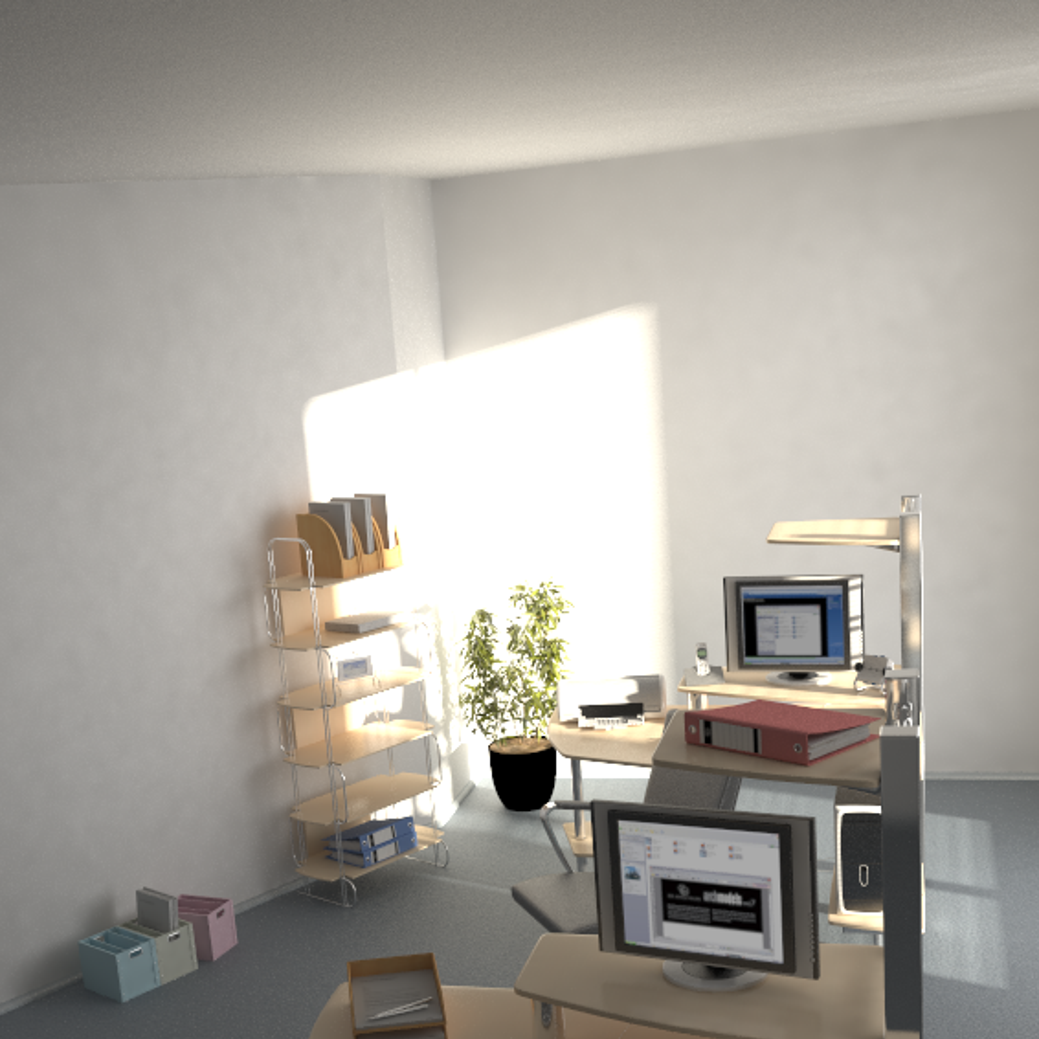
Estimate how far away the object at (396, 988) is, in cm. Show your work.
Opposite edges: (349, 998), (441, 989)
Actual size ≈ 22.9 cm
Size in the image = √((441 − 349)² + (998 − 989)²) = 92 px
Focal length ≈ 1630 px
Depth = focal length × actual size / size in the image = 1630 × 22.9 / 92 = 405.7 cm
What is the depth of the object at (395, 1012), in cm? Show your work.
Opposite edges: (368, 1018), (429, 1005)
Actual size ≈ 15.0 cm
Size in the image = √((429 − 368)² + (1018 − 1005)²) = 62 px
Depth = focal length × actual size / size in the image = 1630 × 15.0 / 62 = 394.4 cm
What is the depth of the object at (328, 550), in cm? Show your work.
Opposite edges: (311, 513), (343, 580)
Actual size ≈ 31.0 cm
Size in the image = √((343 − 311)² + (580 − 513)²) = 74 px
Depth = focal length × actual size / size in the image = 1630 × 31.0 / 74 = 682.8 cm
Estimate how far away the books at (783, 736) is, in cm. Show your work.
Opposite edges: (684, 713), (868, 737)
Actual size ≈ 40.3 cm
Size in the image = √((868 − 684)² + (737 − 713)²) = 186 px
Depth = focal length × actual size / size in the image = 1630 × 40.3 / 186 = 353.2 cm
